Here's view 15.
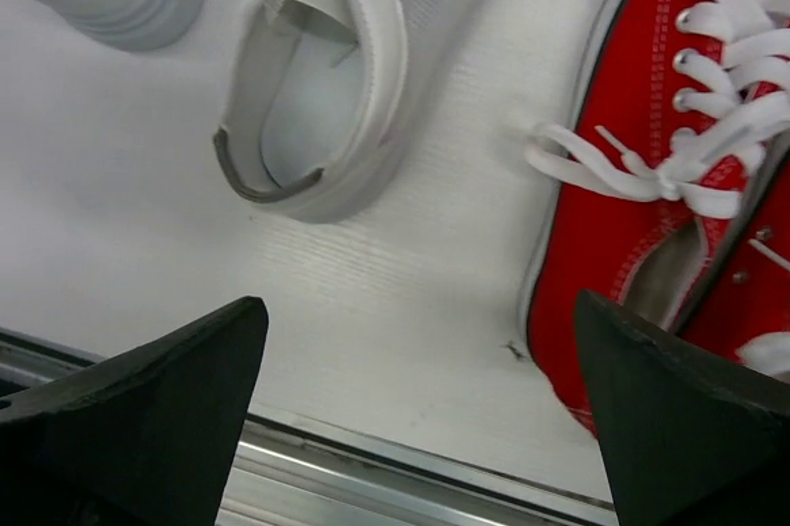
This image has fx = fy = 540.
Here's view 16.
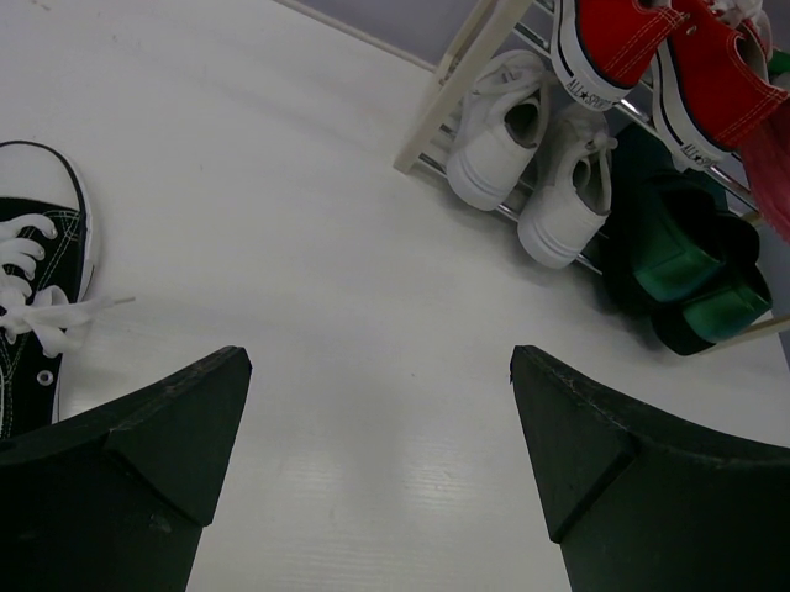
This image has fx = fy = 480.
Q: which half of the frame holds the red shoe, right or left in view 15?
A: right
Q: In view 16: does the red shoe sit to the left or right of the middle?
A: right
